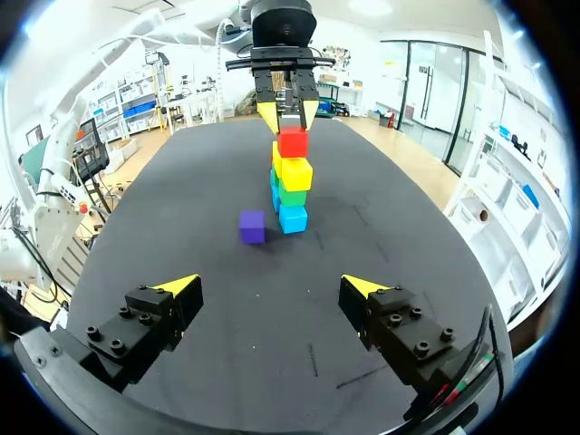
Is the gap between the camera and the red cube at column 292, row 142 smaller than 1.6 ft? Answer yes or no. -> Yes
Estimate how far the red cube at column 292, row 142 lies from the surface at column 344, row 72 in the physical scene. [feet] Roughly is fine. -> 16 ft
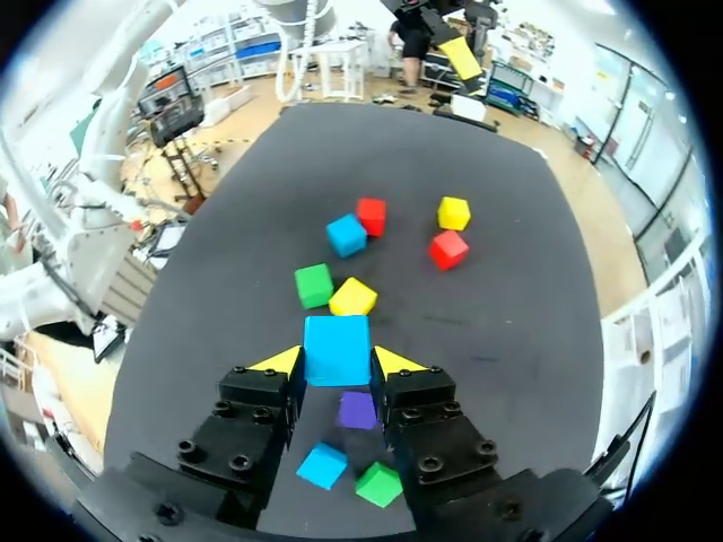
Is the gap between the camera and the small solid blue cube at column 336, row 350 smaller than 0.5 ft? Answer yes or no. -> Yes
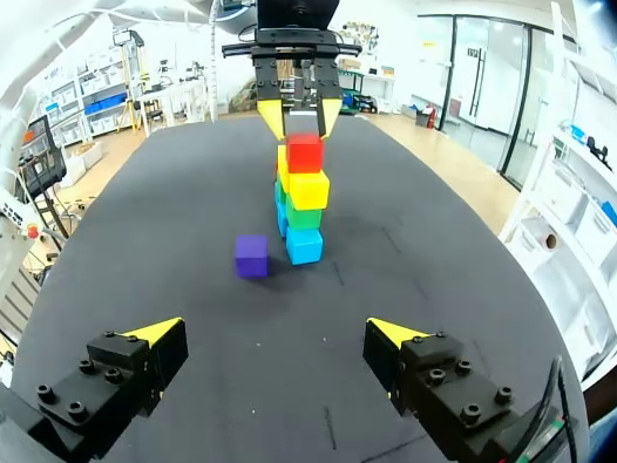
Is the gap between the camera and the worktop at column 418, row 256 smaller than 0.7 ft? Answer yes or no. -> No
